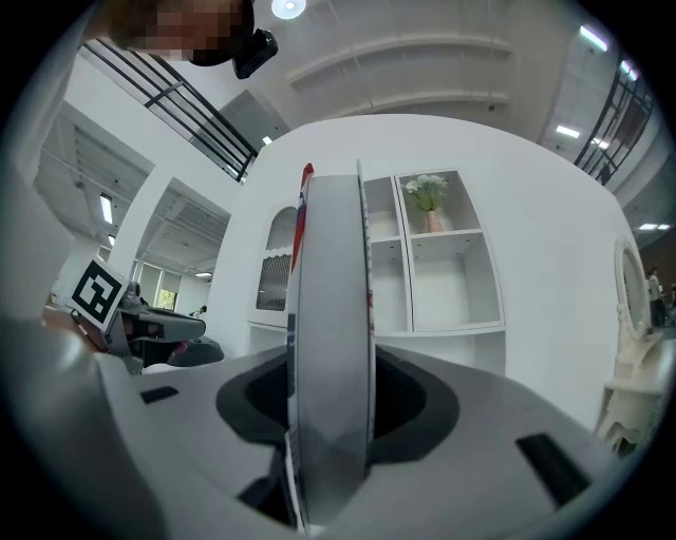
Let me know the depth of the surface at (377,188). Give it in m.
0.689
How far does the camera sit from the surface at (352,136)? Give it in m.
1.195
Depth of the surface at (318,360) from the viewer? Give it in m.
0.070
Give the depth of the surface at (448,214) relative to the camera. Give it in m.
0.674
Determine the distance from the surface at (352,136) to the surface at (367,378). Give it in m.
1.679
